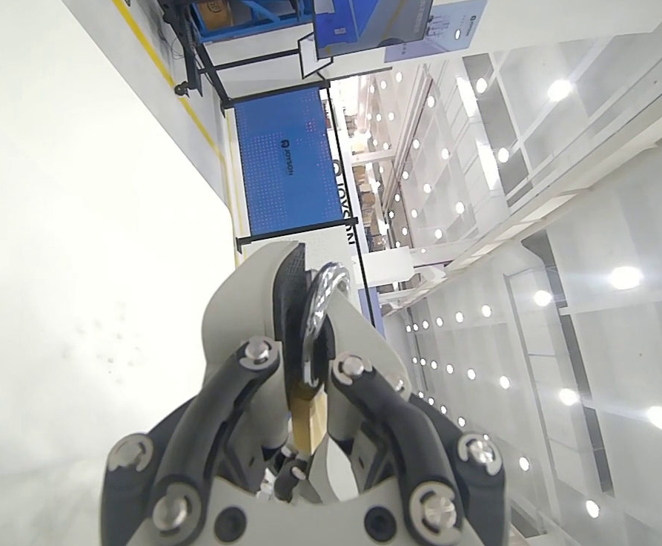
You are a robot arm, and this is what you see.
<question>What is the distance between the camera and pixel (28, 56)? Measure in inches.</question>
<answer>Depth: 9.5 inches.</answer>
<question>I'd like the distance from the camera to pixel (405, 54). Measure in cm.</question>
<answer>The camera is 329.3 centimeters from pixel (405, 54).</answer>
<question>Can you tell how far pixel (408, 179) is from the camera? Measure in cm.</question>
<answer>Estimated at 888.8 centimeters.</answer>
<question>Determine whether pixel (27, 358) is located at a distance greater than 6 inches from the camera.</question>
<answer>Yes</answer>
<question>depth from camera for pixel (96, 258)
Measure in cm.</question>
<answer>The camera is 29.1 centimeters from pixel (96, 258).</answer>
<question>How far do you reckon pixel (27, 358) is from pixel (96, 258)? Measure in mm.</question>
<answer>105 millimeters or so.</answer>
